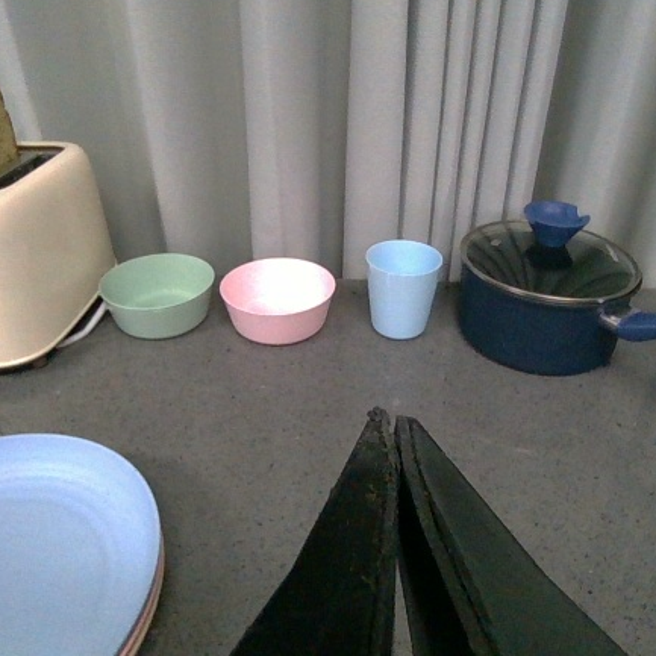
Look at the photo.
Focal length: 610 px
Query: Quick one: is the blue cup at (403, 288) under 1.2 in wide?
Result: nope
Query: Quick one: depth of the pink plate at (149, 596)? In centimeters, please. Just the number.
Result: 32.4
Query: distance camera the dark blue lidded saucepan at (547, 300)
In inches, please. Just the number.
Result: 20.4
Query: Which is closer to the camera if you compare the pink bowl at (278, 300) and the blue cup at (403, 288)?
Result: blue cup
